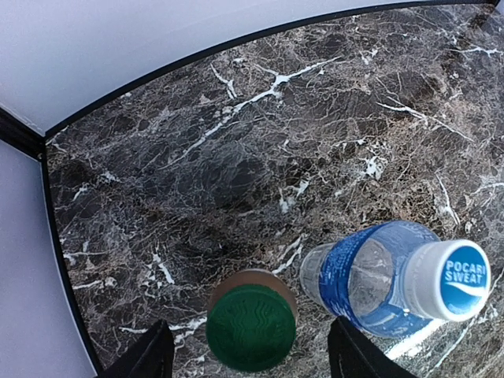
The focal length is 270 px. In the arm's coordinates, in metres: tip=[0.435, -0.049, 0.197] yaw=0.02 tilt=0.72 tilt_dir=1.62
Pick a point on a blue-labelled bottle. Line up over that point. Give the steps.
Blue-labelled bottle: pixel (370, 279)
Going straight down, the gripper lands at: (252, 326)
Gap right in the image ≈ 0.053 m
Gap up in the image ≈ 0.018 m
Image right, in the arm's axes = (cos(yaw), sin(yaw)) = (cos(0.02), sin(0.02)) = (1.000, 0.020)
Image up, in the arm's axes = (-sin(yaw), cos(yaw)) = (-0.020, 1.000)
Move = gap right × image right + gap up × image up = 0.053 × (1.000, 0.020) + 0.018 × (-0.020, 1.000) = (0.053, 0.019) m
Target = tip + move = (0.435, -0.049) + (0.053, 0.019) = (0.488, -0.030) m
Distance to move = √(0.053² + 0.019²) = 0.056 m
Lined up already (within 0.02 m)? 0.056 ≥ 0.02, so no
